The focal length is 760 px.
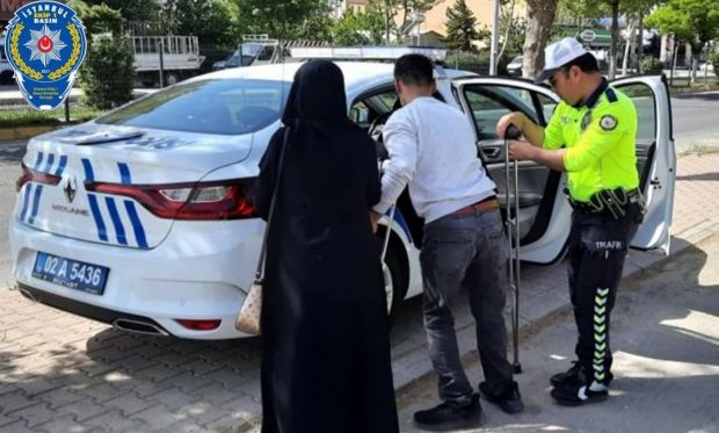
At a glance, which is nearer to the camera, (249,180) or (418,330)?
(249,180)

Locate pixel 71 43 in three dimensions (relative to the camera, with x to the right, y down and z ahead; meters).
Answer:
(-4.64, -2.78, 12.24)

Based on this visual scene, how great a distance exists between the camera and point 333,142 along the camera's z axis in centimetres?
262

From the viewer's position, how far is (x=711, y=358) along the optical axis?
4320mm

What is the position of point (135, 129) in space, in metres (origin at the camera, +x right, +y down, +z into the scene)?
(-1.22, -0.47, 4.12)

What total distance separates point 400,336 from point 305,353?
1928 millimetres

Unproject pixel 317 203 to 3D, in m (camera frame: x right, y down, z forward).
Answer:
(-0.15, -0.04, 2.61)

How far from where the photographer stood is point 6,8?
35.1m

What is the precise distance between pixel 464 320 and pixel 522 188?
141cm

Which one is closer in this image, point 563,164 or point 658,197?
point 563,164

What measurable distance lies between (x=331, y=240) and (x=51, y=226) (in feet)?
6.12

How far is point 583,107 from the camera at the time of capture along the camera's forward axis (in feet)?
11.4

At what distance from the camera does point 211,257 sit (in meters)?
3.43

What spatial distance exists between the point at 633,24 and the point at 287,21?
59.7 feet

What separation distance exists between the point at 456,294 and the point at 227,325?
1.07 meters

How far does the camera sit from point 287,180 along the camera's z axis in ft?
8.61

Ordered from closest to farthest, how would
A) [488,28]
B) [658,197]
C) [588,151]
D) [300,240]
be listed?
[300,240] < [588,151] < [658,197] < [488,28]

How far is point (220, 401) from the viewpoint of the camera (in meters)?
3.64

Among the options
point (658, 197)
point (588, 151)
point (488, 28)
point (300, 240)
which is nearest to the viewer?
point (300, 240)

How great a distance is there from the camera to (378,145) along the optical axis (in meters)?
3.25

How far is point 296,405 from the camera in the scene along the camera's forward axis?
2.72 metres

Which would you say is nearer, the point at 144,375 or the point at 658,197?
the point at 144,375

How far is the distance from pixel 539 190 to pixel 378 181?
315cm
